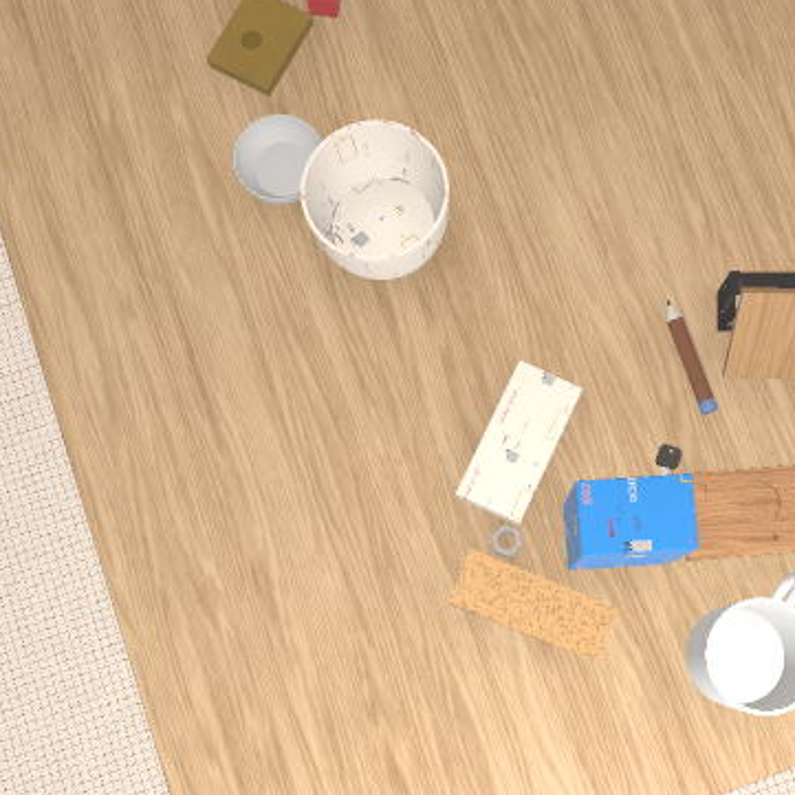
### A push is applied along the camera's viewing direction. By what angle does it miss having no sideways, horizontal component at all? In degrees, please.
15

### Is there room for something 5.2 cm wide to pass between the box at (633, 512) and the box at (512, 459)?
Nope

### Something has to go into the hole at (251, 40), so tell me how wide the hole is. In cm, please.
2.0

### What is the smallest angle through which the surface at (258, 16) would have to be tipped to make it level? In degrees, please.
0

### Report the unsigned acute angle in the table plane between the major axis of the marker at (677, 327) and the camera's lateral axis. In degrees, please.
72

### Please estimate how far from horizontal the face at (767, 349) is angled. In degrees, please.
55

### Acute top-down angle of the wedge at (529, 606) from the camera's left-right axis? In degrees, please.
22

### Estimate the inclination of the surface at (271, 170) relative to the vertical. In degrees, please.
90

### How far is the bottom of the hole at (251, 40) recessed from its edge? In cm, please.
1.1

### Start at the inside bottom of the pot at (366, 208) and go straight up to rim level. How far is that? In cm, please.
8.1

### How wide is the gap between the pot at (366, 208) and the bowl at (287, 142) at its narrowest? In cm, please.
1.1

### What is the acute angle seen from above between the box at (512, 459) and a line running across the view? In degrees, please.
64

